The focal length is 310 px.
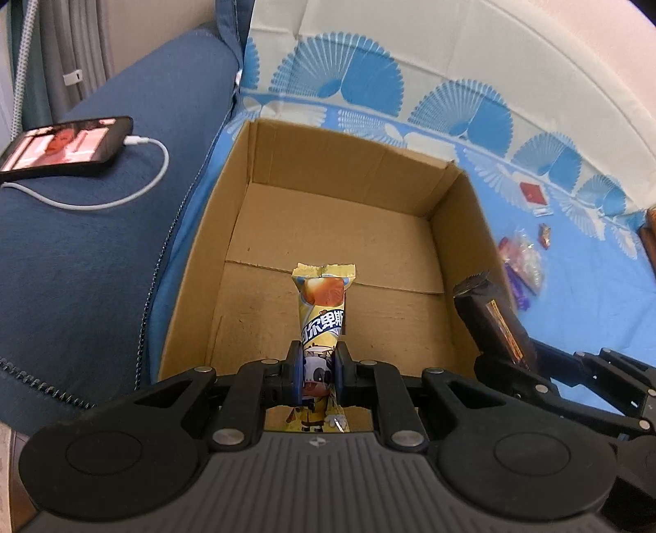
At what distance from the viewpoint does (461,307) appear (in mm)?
161

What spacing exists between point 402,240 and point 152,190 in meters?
0.310

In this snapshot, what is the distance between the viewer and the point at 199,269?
0.231m

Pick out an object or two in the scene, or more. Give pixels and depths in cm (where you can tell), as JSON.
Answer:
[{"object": "open cardboard box", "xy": [245, 192]}, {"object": "phone", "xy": [66, 146]}, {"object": "yellow snack packet", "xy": [322, 311], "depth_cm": 15.6}, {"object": "brown pack", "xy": [487, 317], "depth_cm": 15.2}]

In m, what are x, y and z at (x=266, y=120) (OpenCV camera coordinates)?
(-0.063, -0.178, 0.320)

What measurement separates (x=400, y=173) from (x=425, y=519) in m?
0.385

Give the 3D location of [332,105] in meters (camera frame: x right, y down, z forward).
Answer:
(0.026, -0.350, 0.567)

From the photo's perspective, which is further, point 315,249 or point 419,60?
point 419,60

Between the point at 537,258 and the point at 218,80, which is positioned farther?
the point at 537,258

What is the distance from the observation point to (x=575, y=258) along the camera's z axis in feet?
1.701

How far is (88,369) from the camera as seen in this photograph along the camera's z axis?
17.1cm

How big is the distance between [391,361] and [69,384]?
297 mm

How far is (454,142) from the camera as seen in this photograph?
0.612 metres

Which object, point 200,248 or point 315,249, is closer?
point 200,248

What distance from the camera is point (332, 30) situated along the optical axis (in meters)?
0.444

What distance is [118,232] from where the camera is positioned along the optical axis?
0.706ft

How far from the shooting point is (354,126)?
0.569 meters

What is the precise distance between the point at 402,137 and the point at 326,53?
237 millimetres
